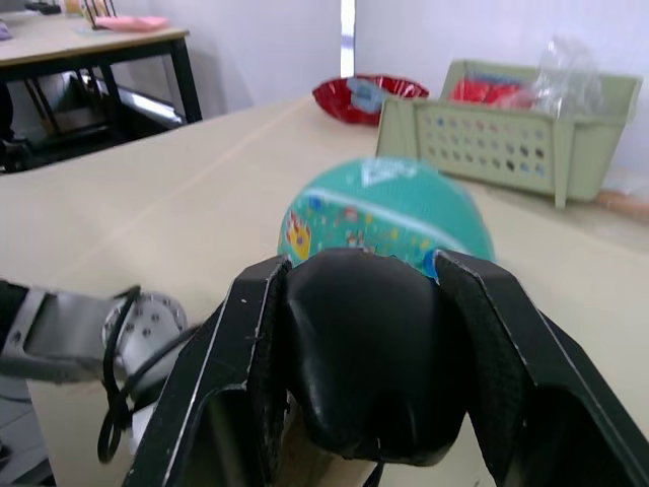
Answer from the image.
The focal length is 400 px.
What is the distance between the camera and point <534, 22>? Round it.
69 cm
Point <114, 451> is how far from the camera? Round it.
27 cm
Let me know the depth of point <441, 213>. Round it.
27 cm
From the camera's point of view, which is nearer: point <561, 174> or point <434, 151>?
point <561, 174>
Give the 3D distance separating point <561, 174> and point <434, 151>. Round it.
17 cm
Point <364, 234> is how far from the camera? Round it.
27 cm
please estimate depth for point <440, 225>
Round it.
27 cm
